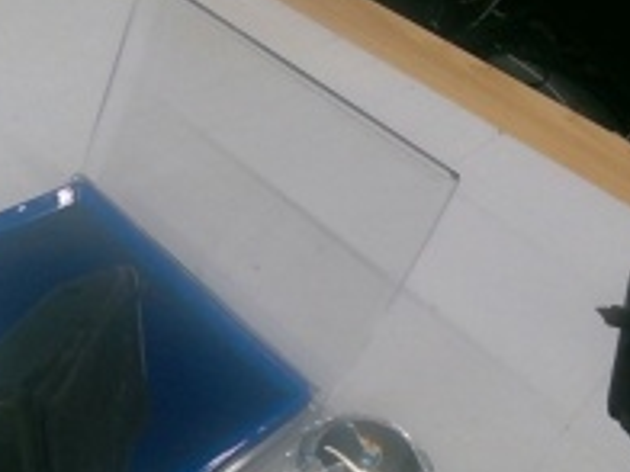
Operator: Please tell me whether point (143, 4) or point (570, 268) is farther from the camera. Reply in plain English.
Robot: Probably point (570, 268).
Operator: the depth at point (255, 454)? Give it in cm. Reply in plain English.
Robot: Depth: 20.7 centimeters.
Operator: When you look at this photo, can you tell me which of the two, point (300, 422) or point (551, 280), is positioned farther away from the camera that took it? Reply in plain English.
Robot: Point (551, 280), by depth.
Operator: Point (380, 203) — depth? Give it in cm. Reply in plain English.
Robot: 21.3 centimeters, roughly.
